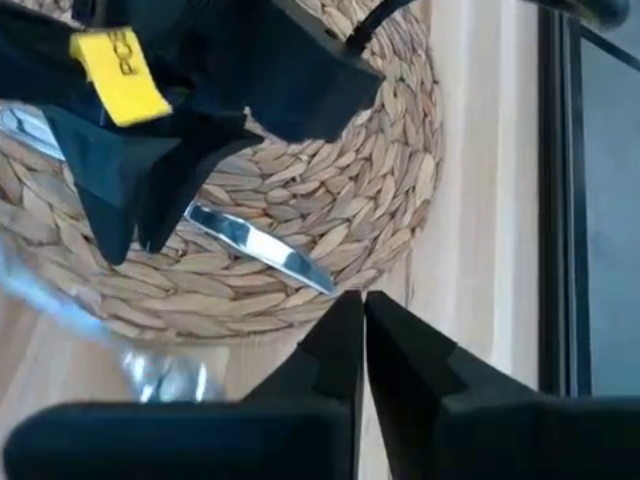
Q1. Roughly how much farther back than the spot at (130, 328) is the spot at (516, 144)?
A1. 0.145 m

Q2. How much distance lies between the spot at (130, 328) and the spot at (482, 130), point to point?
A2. 0.316 m

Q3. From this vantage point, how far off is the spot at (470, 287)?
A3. 0.341 m

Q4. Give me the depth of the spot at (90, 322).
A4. 0.237 m

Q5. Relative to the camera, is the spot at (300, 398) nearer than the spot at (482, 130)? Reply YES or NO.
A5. YES

